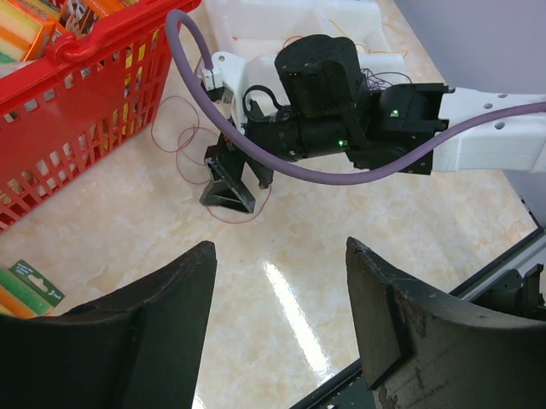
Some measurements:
How long would a straight line from the point at column 471, row 153 to the point at column 464, row 259 be, in inches? Just the number. -> 15.2
Is the point at column 327, row 123 nearer the camera than the point at column 163, row 343, or is it the reverse? -> point at column 163, row 343
If I'm looking through this camera, how far away is the point at column 482, row 111, in inches? Just the number. -> 10.8
How much depth separates the point at column 123, row 262 from the point at column 506, row 313, in inches? Just the number. -> 4.3
Looking at this photo, is the point at column 464, row 259 farther from the camera than the point at column 471, row 153? Return a boolean. -> true
